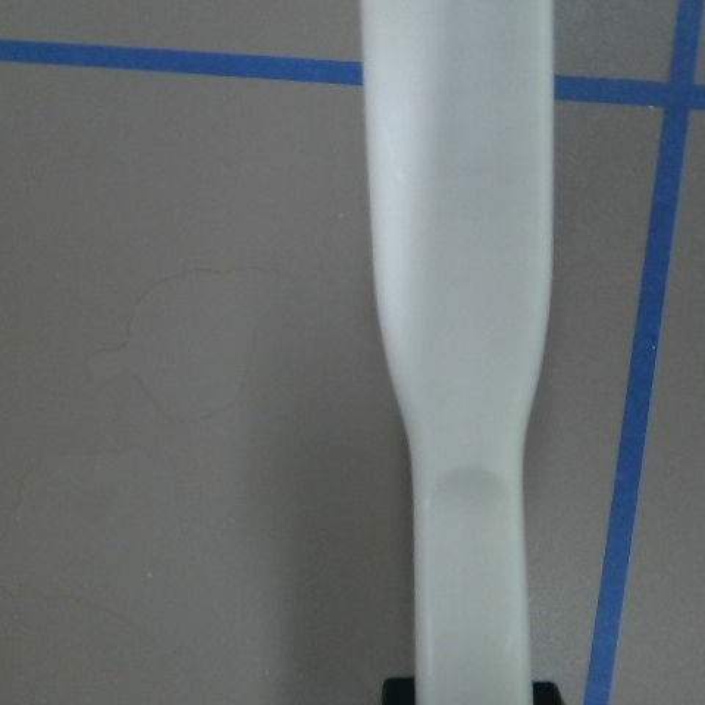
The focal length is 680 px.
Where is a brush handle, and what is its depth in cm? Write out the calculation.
Position in the image: (458, 69)
Edge pixels: (387, 353), (541, 351)
Span in the image = √((541 - 387)² + (353 - 351)²) = 154 px
Actual span ≈ 3.5 cm
Depth = focal length · actual span / span in the image = 680 · 3.5 / 154 = 15.5 cm
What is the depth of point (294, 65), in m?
0.298
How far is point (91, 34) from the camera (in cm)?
31.2
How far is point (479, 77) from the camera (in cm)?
15.0
